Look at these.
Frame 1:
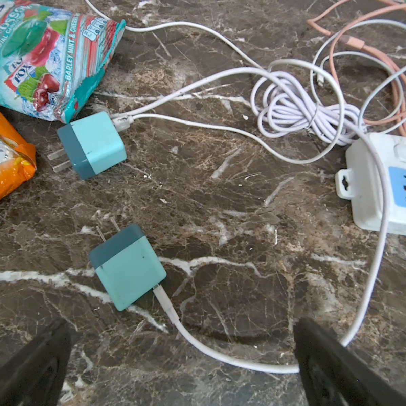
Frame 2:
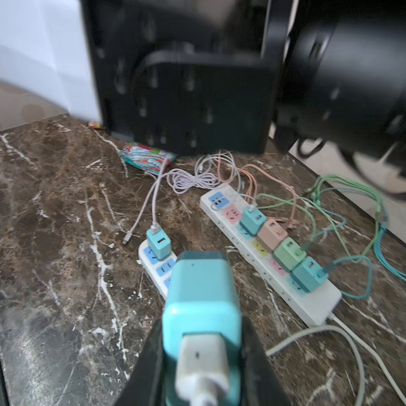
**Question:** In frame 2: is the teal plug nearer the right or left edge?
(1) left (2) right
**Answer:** (2)

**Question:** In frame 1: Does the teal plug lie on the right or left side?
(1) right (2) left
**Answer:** (2)

